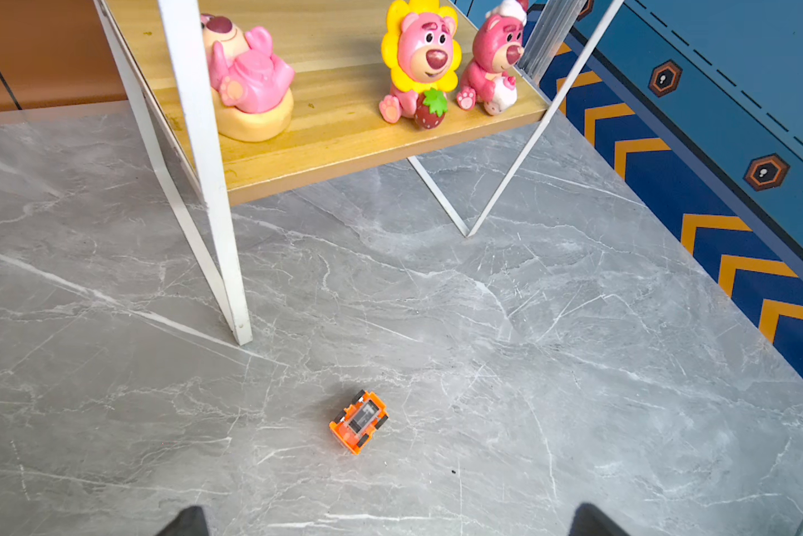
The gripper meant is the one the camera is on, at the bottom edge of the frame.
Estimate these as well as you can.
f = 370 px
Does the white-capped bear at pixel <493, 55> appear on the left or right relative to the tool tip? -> right
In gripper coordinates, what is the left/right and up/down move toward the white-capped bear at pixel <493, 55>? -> right 7.3 centimeters, up 11.9 centimeters
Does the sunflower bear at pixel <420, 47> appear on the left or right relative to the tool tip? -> right
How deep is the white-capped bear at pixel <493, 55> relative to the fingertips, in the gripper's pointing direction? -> 23.8 centimeters
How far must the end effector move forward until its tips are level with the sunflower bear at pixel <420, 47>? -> 20.1 centimeters
